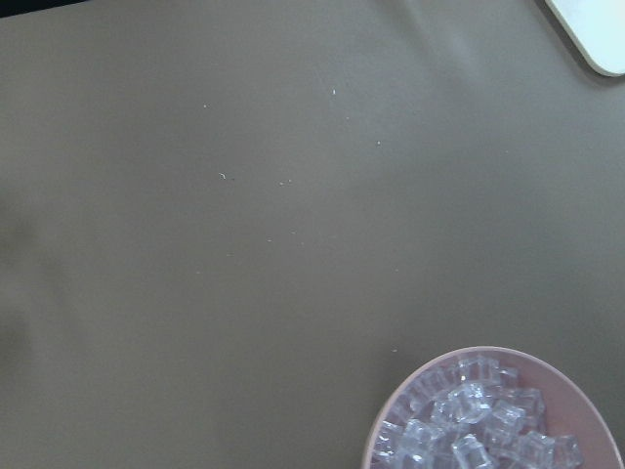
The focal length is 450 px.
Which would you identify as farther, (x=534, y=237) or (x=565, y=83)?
(x=565, y=83)

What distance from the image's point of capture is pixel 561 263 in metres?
0.491

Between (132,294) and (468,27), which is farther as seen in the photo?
(468,27)

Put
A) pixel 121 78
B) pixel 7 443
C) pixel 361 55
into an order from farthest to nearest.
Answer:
pixel 361 55 > pixel 121 78 > pixel 7 443

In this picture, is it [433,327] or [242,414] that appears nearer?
[242,414]

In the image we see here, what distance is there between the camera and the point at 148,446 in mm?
375

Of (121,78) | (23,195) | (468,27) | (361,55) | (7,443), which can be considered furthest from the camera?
(468,27)

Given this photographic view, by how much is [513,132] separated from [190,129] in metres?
0.373

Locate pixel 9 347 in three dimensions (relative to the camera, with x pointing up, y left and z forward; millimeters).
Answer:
(-94, 259, 385)

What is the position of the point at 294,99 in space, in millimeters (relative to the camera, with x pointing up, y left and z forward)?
(156, 21, 513)

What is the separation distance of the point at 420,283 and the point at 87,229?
0.328m

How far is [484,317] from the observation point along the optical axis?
0.457 m

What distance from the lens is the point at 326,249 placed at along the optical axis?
0.457 meters

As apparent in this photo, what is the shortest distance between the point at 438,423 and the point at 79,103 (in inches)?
18.17

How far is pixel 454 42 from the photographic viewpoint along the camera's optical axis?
1.890ft

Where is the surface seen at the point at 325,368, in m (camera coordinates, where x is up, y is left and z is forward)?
(-0.121, -0.012, 0.417)

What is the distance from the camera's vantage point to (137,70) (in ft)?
1.629

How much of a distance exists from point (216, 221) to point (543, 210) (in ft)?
1.181

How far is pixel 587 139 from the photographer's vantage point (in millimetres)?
554

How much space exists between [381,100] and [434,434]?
359 mm

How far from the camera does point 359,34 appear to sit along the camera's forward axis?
1.831 feet

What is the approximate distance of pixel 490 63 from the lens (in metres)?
0.573

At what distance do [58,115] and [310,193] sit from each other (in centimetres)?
27.0
